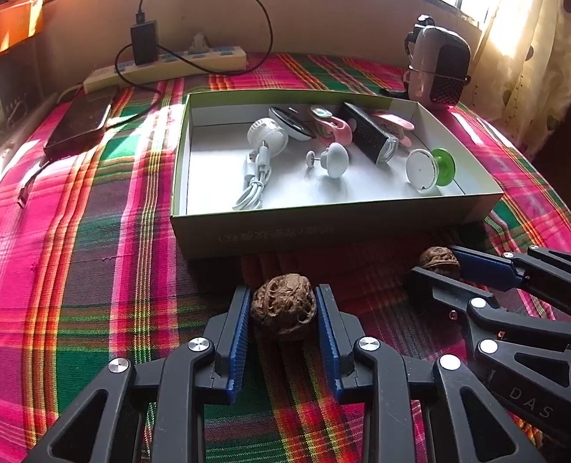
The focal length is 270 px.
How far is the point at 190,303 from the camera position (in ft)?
0.42

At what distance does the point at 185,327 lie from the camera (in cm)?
12.0

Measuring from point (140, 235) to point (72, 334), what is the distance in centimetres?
7.5

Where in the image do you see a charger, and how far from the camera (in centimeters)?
(145, 43), 28.6 centimeters

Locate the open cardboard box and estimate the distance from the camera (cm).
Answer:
(326, 224), 14.1 cm

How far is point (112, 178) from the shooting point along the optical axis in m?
0.18

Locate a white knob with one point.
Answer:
(335,161)

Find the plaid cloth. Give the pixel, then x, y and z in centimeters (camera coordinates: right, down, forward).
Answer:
(84, 234), at (-13.5, 0.3, 14.5)

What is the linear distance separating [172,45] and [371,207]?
47.4cm

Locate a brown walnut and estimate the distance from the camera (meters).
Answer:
(283,311), 0.103 meters

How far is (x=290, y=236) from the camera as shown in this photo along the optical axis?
14.3 cm

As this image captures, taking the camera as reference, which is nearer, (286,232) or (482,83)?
(286,232)

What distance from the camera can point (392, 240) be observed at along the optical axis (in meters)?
0.17

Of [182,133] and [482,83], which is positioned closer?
[182,133]

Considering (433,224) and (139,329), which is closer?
(139,329)

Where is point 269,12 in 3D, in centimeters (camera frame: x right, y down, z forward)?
(-2.7, -40.5, 37.8)

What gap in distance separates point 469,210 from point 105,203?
0.883ft

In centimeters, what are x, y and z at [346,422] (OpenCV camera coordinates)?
(2.8, 8.7, 9.8)

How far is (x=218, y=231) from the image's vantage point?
12.8cm

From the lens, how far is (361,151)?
227mm

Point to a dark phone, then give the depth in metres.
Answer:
(80, 122), 0.213 metres

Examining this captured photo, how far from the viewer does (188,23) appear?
1.157 feet

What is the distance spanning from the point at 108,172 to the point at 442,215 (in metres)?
0.26
